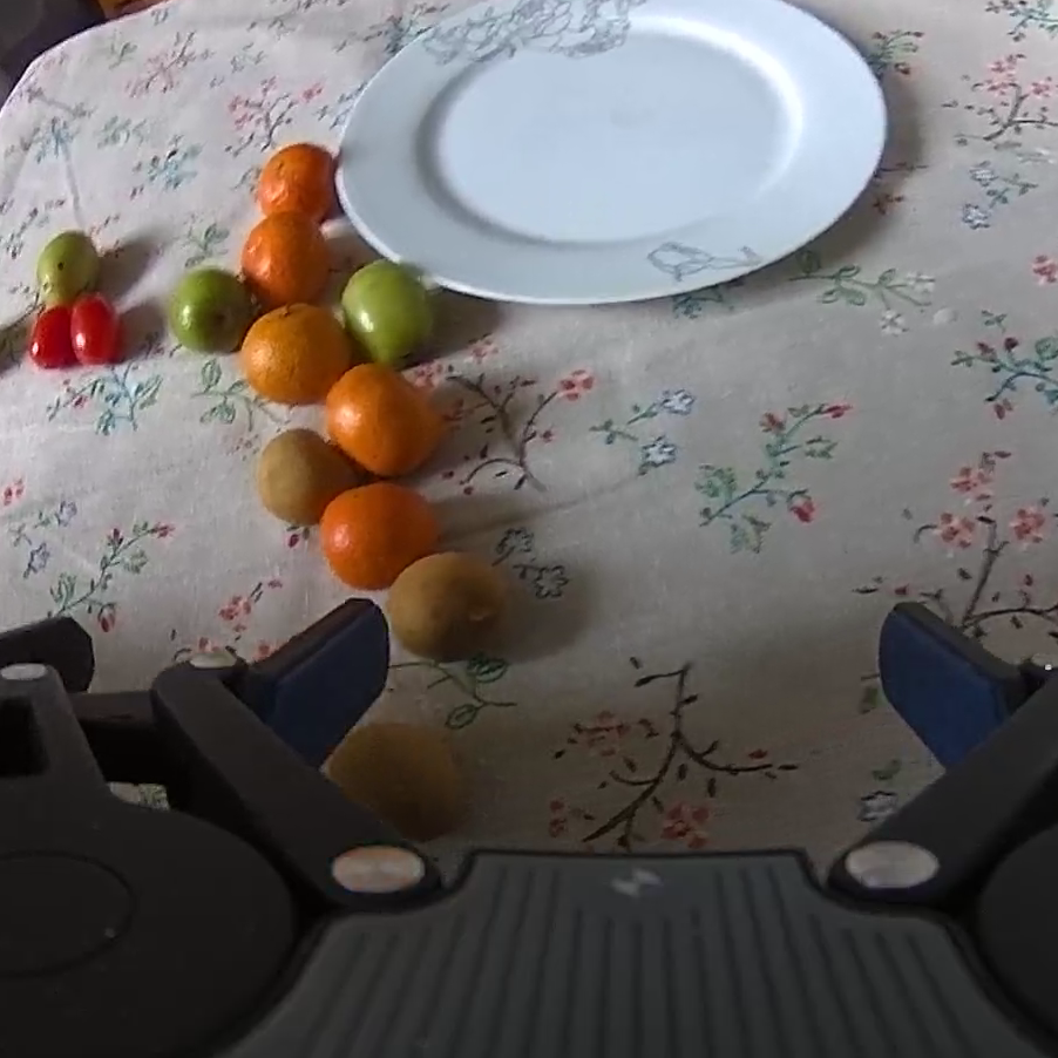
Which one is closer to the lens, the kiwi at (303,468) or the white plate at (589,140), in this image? Of the kiwi at (303,468) and the white plate at (589,140), the shallower in depth is the kiwi.
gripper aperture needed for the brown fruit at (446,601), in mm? The true width of the brown fruit at (446,601) is 25 mm.
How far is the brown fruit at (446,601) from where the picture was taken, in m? Along the camera's viewing axis, the brown fruit at (446,601) is 0.194 m out.
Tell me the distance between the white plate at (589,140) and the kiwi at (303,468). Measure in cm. The white plate at (589,140) and the kiwi at (303,468) sit about 16.6 cm from each other.
